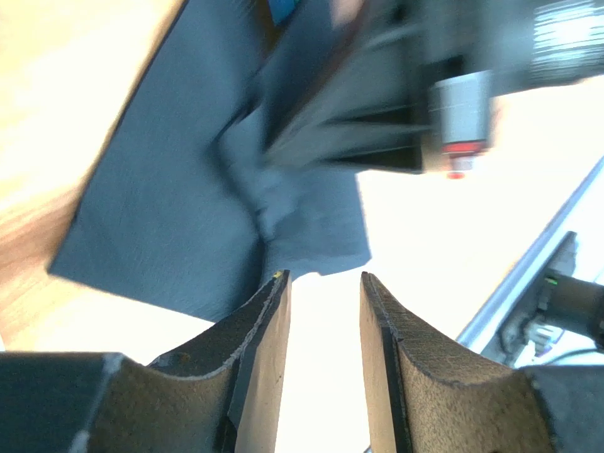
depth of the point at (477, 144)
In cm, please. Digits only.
15.3

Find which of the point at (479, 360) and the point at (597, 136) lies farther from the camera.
point at (597, 136)

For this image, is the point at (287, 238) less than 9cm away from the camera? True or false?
False

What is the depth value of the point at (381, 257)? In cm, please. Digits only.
28.0

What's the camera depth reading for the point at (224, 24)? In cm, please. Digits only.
18.2

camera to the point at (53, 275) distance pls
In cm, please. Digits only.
16.1

